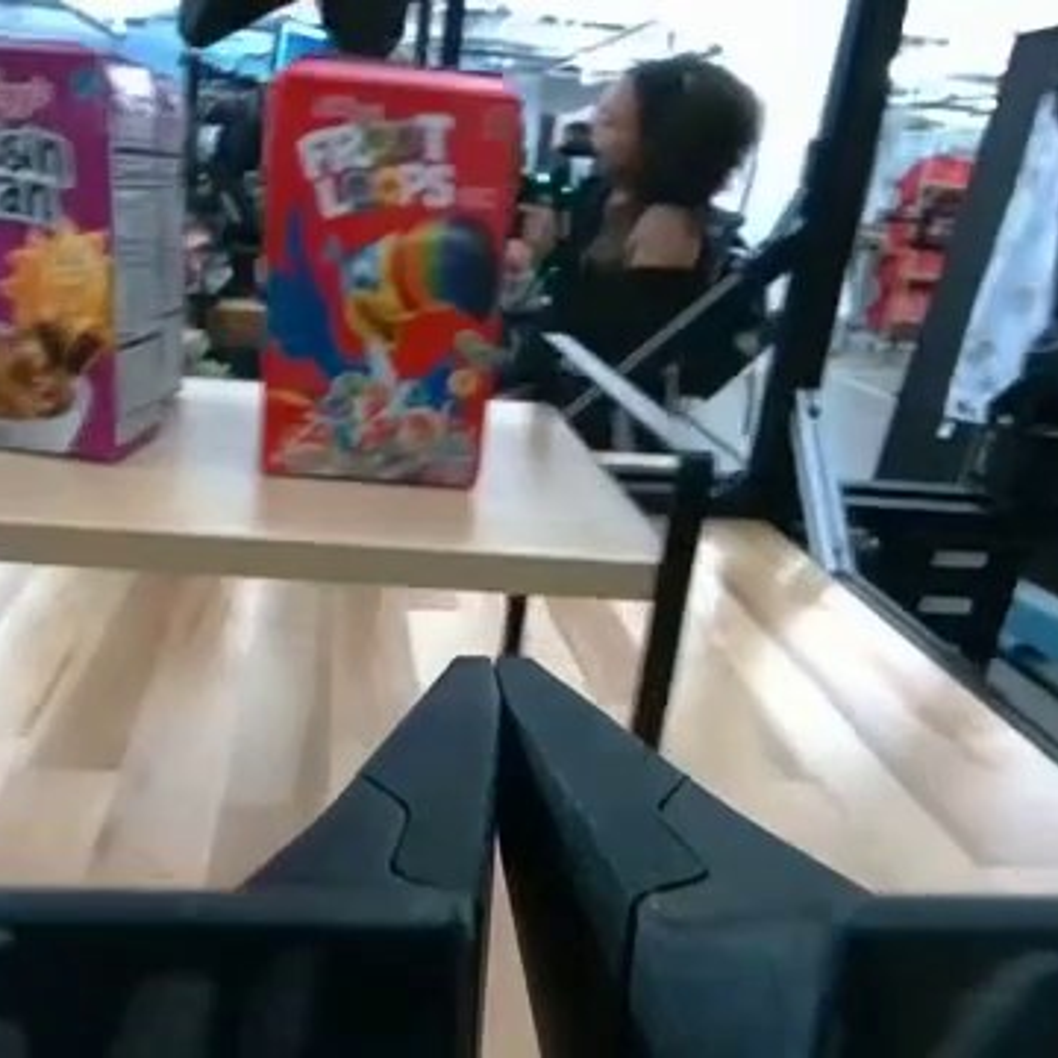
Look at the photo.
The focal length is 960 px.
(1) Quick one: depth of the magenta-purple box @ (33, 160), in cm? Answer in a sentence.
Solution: From where the picture was taken, the magenta-purple box @ (33, 160) is about 26.9cm away.
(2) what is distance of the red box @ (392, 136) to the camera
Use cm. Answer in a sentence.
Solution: From where the picture was taken, the red box @ (392, 136) is about 28.0cm away.
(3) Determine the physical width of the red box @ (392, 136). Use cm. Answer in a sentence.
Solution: The physical width of the red box @ (392, 136) comes out to 7.0cm.
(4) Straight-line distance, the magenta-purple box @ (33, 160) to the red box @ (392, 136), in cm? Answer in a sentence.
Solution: The distance from the magenta-purple box @ (33, 160) to the red box @ (392, 136) is 10.3cm.
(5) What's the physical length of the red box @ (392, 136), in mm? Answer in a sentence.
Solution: End to end, the red box @ (392, 136) spans about 123mm.
